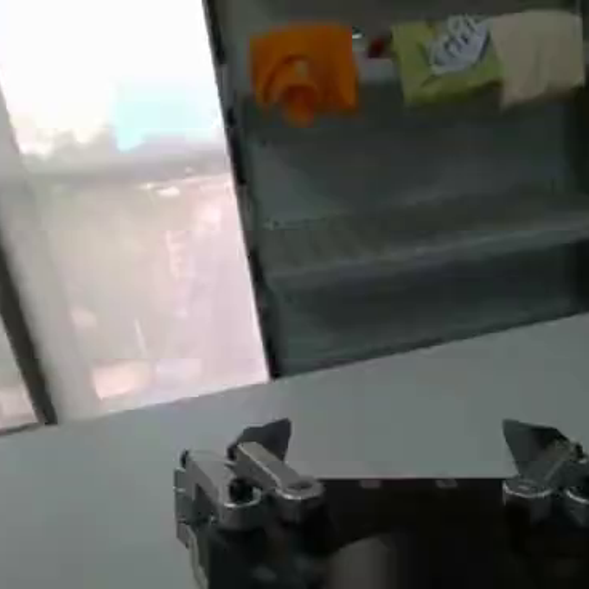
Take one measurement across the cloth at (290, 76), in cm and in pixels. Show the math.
True span ≈ 17.9 cm
Edge pixels: (254, 82), (355, 67)
Span in the image = √((355 − 254)² + (82 − 67)²) = 102 px
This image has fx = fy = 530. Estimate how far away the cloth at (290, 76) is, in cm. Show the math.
Depth = focal length × true span / span in the image = 530 × 17.9 / 102 = 93.0 cm
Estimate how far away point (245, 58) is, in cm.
123.7
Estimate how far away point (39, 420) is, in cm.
162.5
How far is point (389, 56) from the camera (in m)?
0.974
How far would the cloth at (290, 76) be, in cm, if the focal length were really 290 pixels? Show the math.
Depth = focal length × true span / span in the image = 290 × 17.9 / 102 = 50.9 cm
